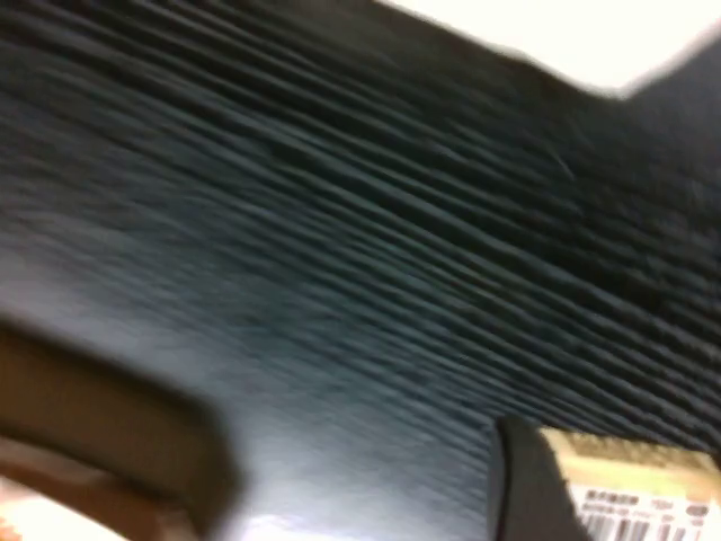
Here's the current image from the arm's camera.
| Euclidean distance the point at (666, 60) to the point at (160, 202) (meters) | 0.154 |
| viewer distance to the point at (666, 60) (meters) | 0.198 |
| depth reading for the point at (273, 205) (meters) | 0.209 |
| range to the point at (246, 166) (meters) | 0.206 |
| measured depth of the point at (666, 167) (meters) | 0.208 |
